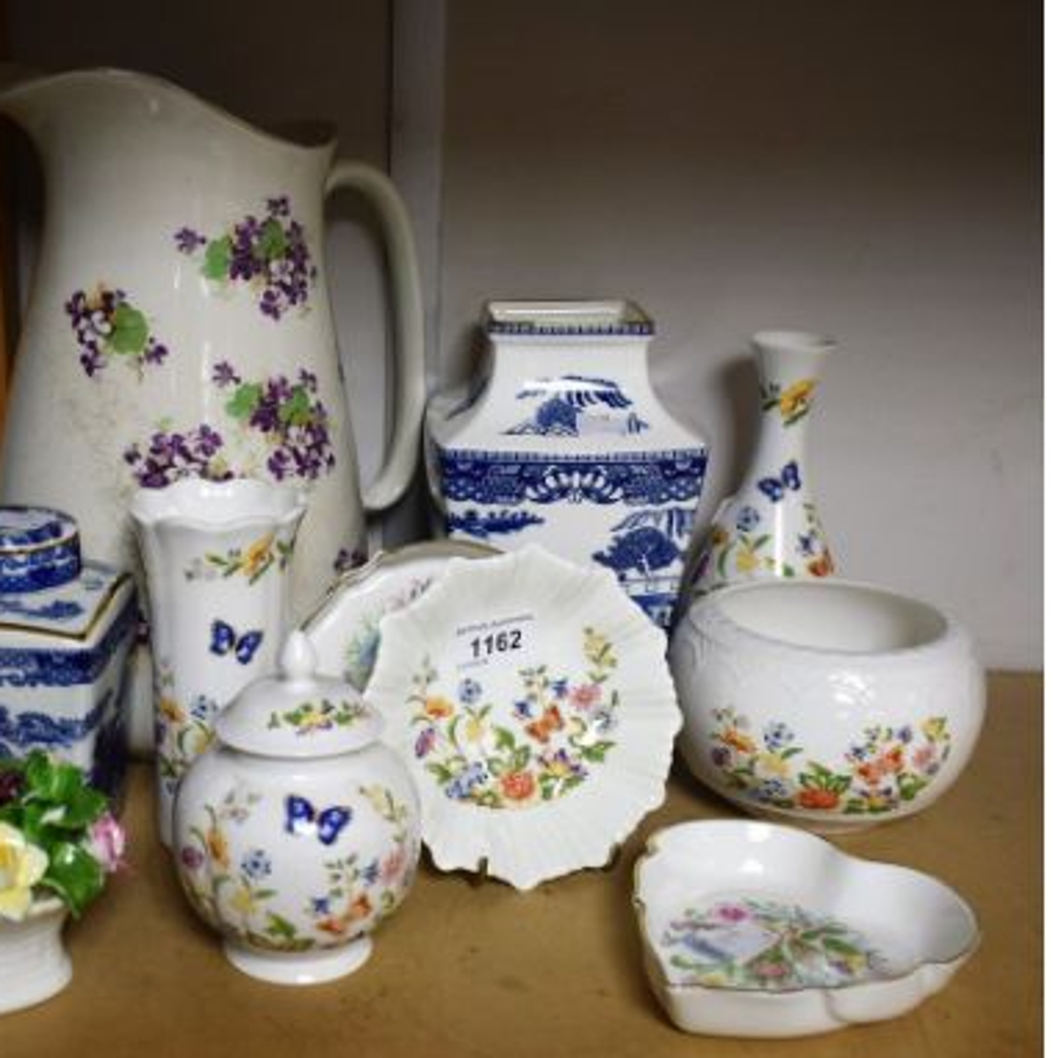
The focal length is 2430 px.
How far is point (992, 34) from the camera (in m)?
1.202
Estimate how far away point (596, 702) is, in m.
1.101
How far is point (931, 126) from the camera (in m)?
1.216
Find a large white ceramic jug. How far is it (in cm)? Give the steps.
Location: (192, 317)
Endpoints: (98, 73), (303, 610)
Size in the image = √((303 - 98)² + (610 - 73)²) = 575 px
Physical size ≈ 26.1 cm
Distance = focal length × physical size / size in the image = 2430 × 26.1 / 575 = 110.3 cm
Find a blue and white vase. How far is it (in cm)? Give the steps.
Location: (571, 447)
Endpoints: (488, 306), (674, 605)
Size in the image = √((674 - 488)² + (605 - 306)²) = 352 px
Physical size ≈ 16.5 cm
Distance = focal length × physical size / size in the image = 2430 × 16.5 / 352 = 113.9 cm
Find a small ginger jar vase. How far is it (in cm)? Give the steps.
Location: (297, 826)
Endpoints: (294, 984), (300, 632)
Size in the image = √((300 - 294)² + (984 - 632)²) = 352 px
Physical size ≈ 14.1 cm
Distance = focal length × physical size / size in the image = 2430 × 14.1 / 352 = 97.3 cm
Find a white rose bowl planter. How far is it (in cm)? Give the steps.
Location: (826, 702)
Endpoints: (674, 677), (981, 721)
Size in the image = √((981 - 674)² + (721 - 677)²) = 310 px
Physical size ≈ 13.8 cm
Distance = focal length × physical size / size in the image = 2430 × 13.8 / 310 = 108.2 cm
